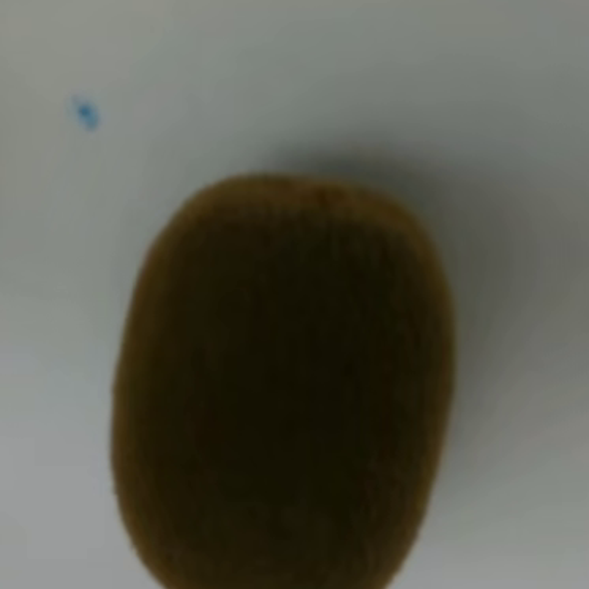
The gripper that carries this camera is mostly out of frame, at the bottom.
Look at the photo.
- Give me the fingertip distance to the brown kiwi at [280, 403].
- The fingertips are 1 in from the brown kiwi at [280, 403].
